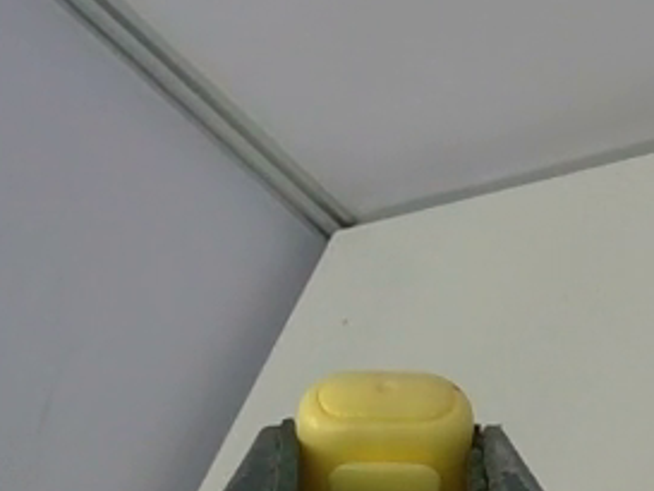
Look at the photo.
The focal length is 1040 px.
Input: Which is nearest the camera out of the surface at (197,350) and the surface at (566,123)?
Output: It looks like the surface at (566,123) is nearer.
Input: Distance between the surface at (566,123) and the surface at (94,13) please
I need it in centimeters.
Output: About 42.0 cm.
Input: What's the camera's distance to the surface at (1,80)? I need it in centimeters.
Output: That's 89.0 cm.
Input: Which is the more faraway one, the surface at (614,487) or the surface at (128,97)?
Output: The surface at (128,97), I'd say.
